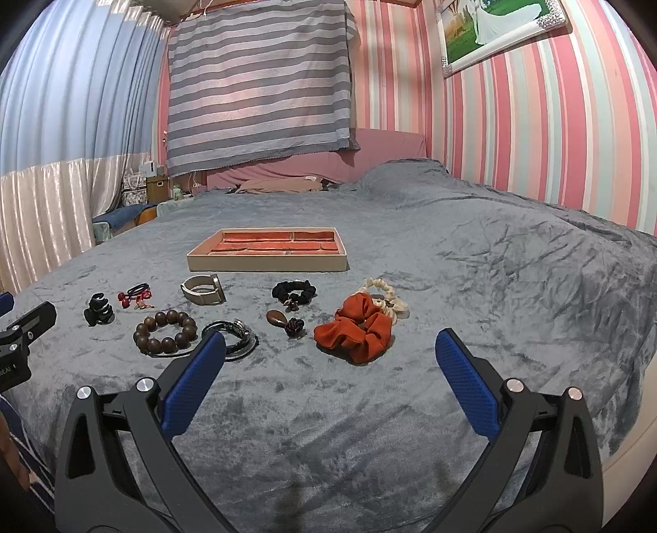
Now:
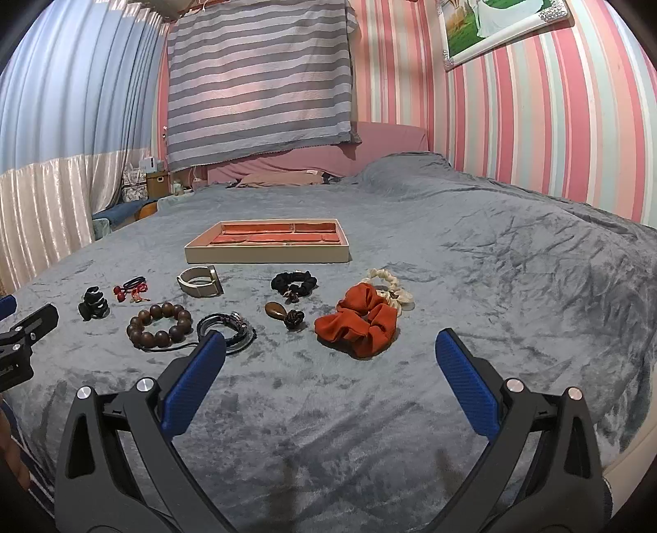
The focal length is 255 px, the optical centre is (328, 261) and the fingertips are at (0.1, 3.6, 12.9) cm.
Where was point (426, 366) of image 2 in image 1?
[419, 372]
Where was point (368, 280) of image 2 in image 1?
[365, 289]
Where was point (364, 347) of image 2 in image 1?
[360, 354]
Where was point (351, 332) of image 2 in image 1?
[348, 340]
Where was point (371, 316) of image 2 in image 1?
[367, 324]
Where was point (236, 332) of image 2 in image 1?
[239, 339]
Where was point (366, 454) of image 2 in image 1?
[361, 453]
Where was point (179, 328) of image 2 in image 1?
[184, 335]
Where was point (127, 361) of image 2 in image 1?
[134, 366]
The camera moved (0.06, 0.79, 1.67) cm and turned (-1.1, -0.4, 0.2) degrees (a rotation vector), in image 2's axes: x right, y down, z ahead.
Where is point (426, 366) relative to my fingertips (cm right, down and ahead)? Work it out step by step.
Same point in image 1: (419, 372)
Lens distortion: too large to triangulate
Estimated depth ≈ 22.6 cm
Right of the camera ≈ 9.9 cm
Down from the camera ≈ 10.6 cm
From the fingertips = (right, down, depth) − fingertips = (9.9, 10.6, 22.6) − (0.1, 3.6, 12.9) = (9.8, 7.0, 9.7) cm
Is that point where the fingertips would close? no
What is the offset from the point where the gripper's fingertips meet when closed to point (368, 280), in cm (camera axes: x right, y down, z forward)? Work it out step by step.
Same point in image 1: (365, 289)
Lens distortion: small
Corrected for the turn = (365, 289) rotated by (1.1, 0.4, -0.2) degrees = (367, 284)
Shift in y = 284 − 280 = 4 px, too small to triangulate
Estimated depth ≈ 38.0 cm
Right of the camera ≈ 6.1 cm
Down from the camera ≈ 2.9 cm
From the fingertips = (right, down, depth) − fingertips = (6.1, 2.9, 38.0) − (0.1, 3.6, 12.9) = (6.0, -0.7, 25.1) cm
Is that point where the fingertips would close? no
